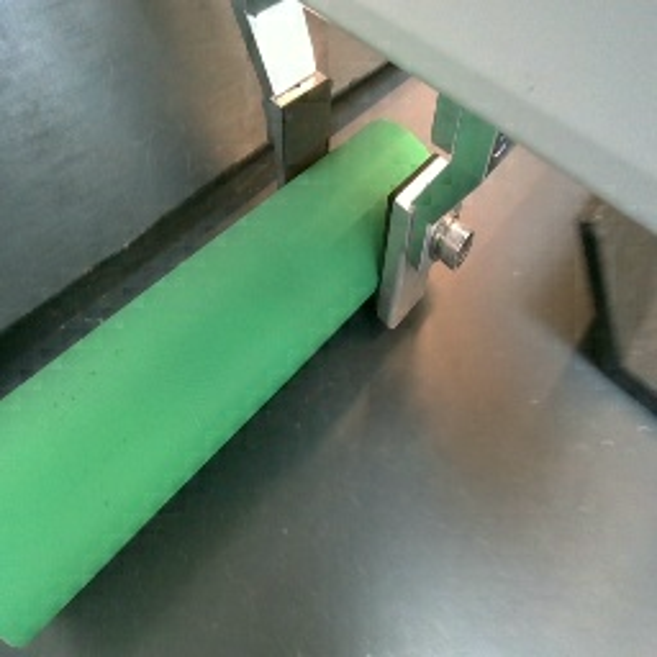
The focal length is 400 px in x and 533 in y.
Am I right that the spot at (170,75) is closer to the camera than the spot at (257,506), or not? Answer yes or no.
no

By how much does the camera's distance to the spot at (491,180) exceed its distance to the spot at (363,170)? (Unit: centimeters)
~4.1 centimetres

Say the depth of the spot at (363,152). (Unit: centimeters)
~15.0 centimetres

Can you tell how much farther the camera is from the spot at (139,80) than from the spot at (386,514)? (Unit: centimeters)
~4.1 centimetres

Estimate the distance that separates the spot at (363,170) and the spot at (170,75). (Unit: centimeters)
~8.4 centimetres

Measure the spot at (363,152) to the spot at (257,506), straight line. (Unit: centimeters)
~10.1 centimetres

